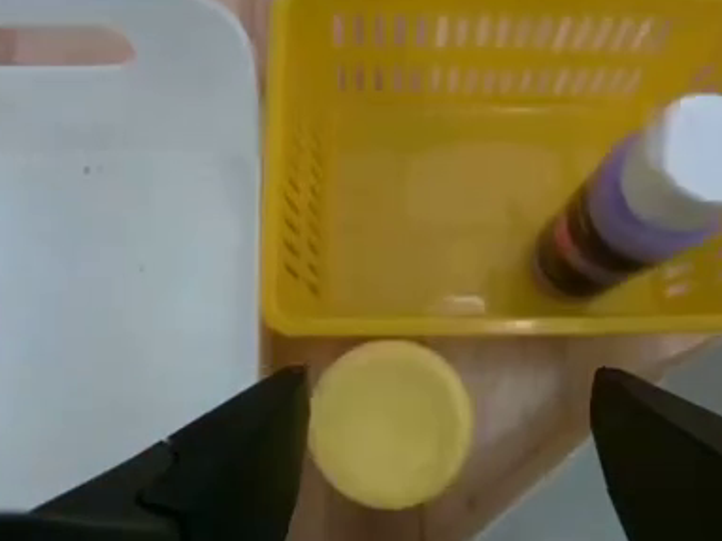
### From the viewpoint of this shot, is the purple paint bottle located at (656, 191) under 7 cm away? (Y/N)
N

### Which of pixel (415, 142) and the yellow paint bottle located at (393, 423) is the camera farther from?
pixel (415, 142)

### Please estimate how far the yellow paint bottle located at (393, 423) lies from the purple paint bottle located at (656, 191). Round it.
8 cm

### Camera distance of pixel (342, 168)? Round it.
24 cm

